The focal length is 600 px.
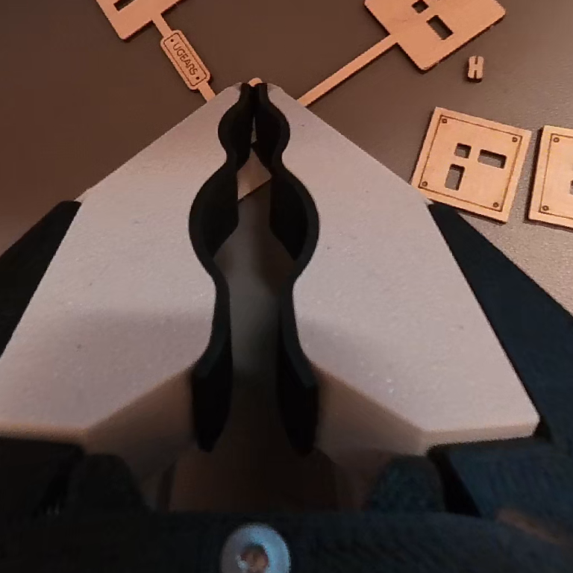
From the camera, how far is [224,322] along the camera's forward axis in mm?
78

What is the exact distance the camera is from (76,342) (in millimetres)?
75

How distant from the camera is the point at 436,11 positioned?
5.62 inches

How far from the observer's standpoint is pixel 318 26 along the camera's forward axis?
0.492ft

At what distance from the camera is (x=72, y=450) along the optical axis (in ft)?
0.220
